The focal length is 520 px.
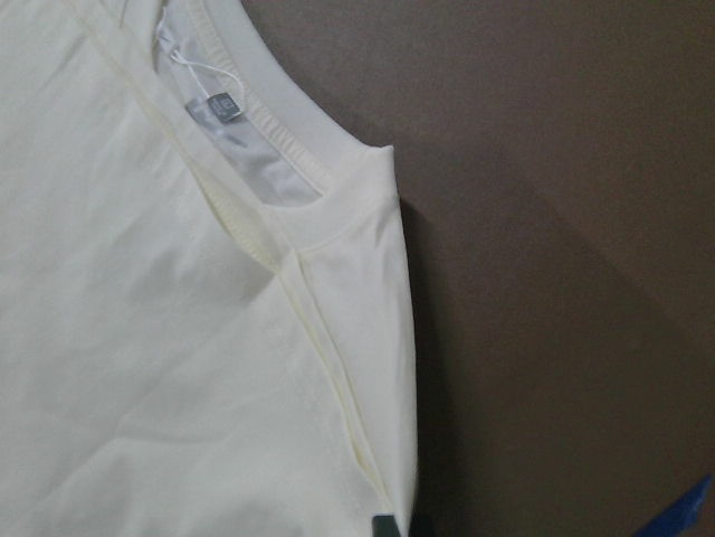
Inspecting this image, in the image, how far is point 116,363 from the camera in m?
0.25

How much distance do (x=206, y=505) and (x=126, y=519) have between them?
0.143 feet

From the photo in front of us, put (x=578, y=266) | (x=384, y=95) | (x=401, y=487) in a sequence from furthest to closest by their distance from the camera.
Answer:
(x=384, y=95) > (x=578, y=266) > (x=401, y=487)

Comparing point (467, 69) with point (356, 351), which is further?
point (467, 69)

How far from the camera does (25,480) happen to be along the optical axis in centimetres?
24.6

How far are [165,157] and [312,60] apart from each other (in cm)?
8.4

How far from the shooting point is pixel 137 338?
0.806 feet

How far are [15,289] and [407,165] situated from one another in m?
0.20

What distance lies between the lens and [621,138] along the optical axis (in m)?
0.22

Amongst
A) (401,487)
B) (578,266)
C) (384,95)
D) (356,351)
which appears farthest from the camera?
(384,95)

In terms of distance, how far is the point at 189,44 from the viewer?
255mm

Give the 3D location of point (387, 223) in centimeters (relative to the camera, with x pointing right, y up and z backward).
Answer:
(1.2, 1.8, -21.2)

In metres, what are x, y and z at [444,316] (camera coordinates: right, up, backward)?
(0.037, -0.021, -0.224)

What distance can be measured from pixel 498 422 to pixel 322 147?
143 mm

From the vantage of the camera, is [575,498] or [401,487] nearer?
[401,487]

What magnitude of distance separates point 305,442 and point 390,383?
0.05 m

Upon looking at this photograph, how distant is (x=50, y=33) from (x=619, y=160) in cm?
28.4

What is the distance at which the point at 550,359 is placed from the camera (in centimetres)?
21.4

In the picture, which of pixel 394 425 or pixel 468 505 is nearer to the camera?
pixel 394 425

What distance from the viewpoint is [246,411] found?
0.23 metres

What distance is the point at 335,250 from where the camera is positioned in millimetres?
221

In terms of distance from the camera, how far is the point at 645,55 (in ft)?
0.72

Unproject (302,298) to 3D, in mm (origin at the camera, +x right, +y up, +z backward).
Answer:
(-24, -13, -221)
